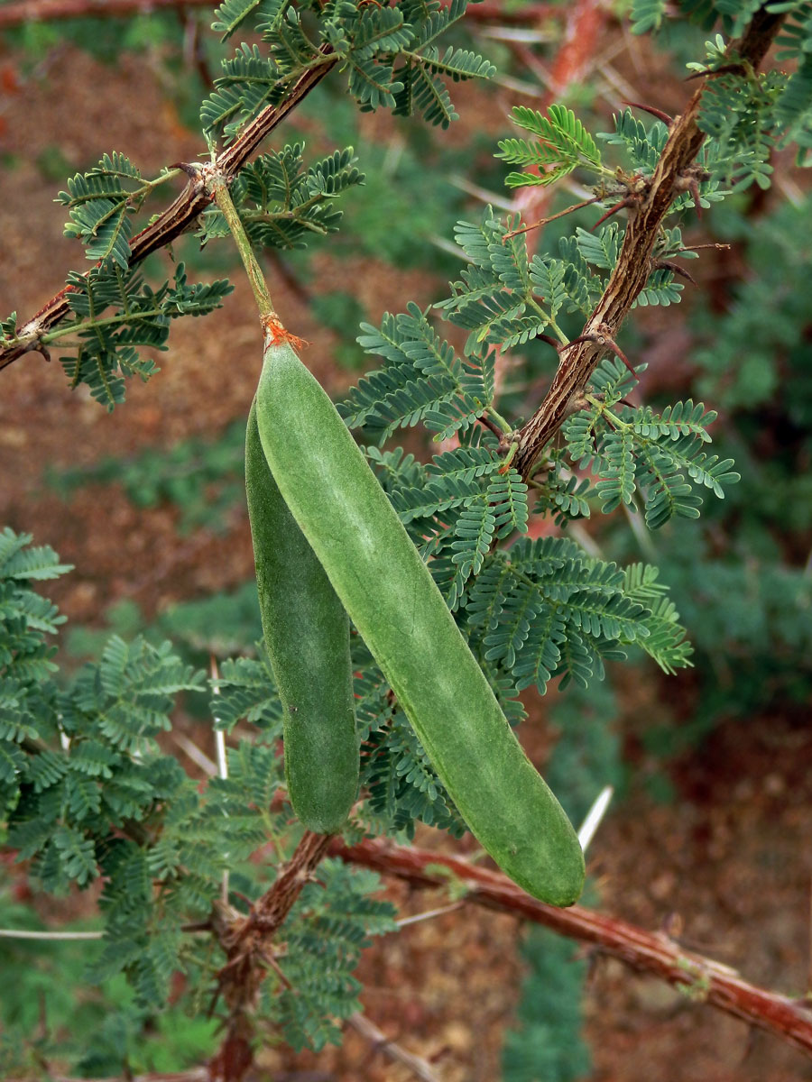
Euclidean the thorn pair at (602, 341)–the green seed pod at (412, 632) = 5 cm
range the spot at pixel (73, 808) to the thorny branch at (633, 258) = 13 cm
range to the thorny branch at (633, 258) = 20 cm
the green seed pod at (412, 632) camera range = 19 cm
